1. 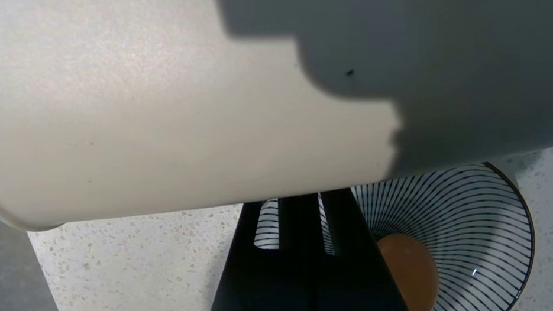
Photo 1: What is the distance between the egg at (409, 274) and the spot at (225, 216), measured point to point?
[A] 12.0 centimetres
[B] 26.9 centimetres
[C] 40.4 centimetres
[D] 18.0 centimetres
A
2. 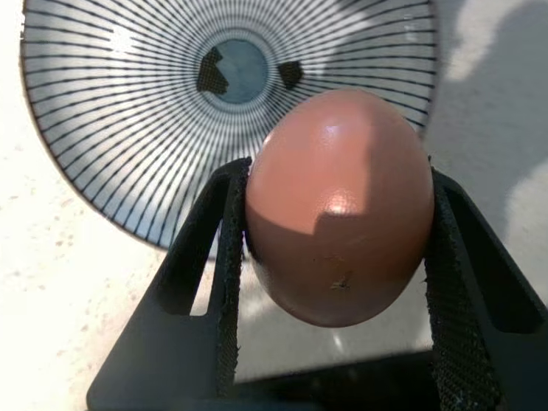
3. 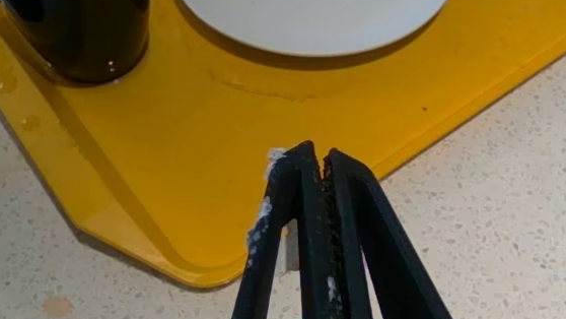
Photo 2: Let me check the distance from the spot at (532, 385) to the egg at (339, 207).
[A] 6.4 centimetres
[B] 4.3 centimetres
B
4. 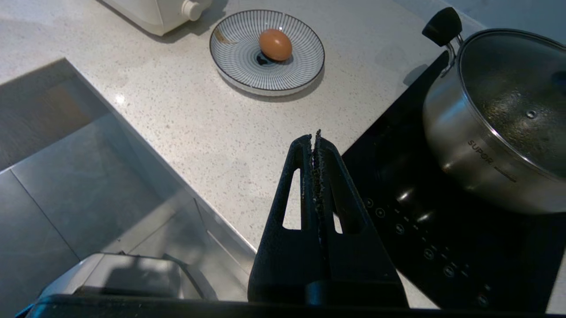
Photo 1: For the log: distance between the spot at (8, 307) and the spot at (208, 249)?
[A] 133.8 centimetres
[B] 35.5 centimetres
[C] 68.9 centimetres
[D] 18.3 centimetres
A
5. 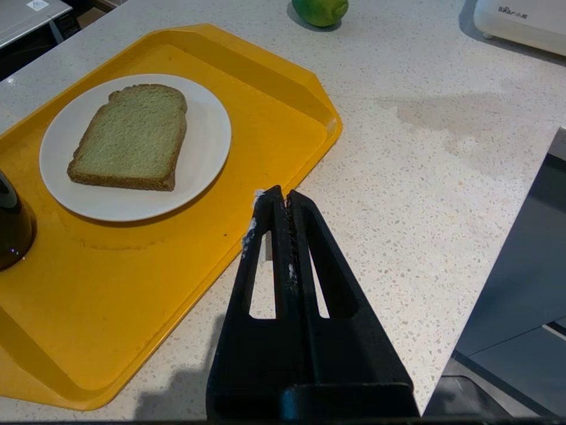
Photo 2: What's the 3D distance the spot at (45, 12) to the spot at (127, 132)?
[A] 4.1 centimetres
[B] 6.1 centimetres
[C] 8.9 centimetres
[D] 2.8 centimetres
B
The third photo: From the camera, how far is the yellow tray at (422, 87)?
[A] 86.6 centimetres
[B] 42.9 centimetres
B
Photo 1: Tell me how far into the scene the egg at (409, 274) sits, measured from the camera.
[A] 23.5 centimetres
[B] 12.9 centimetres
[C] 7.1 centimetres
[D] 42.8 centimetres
A
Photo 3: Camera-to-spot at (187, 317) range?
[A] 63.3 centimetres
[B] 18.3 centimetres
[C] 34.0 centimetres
C
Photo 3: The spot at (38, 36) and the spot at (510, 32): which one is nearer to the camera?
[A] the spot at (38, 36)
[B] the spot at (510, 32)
A
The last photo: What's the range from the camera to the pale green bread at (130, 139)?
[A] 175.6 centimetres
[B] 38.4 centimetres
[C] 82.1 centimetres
B
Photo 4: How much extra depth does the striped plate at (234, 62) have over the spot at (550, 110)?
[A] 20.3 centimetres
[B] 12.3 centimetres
B
